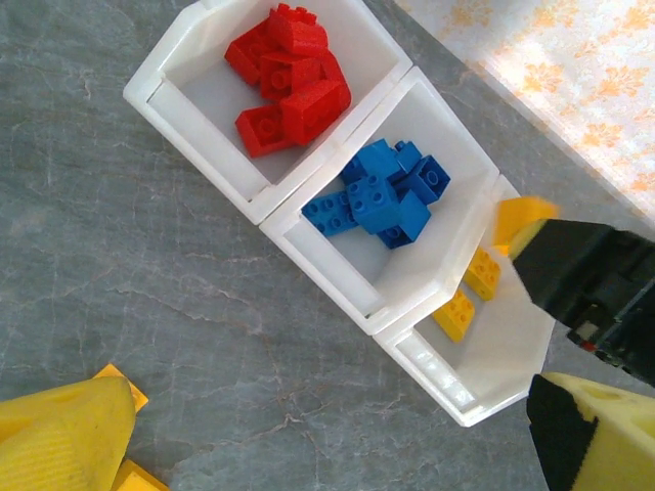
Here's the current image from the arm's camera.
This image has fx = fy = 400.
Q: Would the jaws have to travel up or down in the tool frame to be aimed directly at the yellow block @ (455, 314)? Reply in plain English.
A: It's down.
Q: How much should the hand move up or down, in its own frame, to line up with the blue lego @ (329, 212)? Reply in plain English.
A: Go 0.043 meters down.
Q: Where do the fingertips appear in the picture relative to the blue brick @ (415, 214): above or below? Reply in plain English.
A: The fingertips appear below the blue brick @ (415, 214) in the picture.
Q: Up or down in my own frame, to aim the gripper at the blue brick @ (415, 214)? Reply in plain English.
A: The gripper should go down.
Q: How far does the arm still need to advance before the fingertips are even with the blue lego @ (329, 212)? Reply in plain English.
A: Approx. 0.231 meters.
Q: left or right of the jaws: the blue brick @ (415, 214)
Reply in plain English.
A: Pretty sure it's right.
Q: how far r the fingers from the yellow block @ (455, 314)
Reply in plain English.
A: It's 0.302 meters.
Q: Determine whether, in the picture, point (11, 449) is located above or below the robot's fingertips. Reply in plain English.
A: Point (11, 449) appears below the robot's fingertips in the picture.
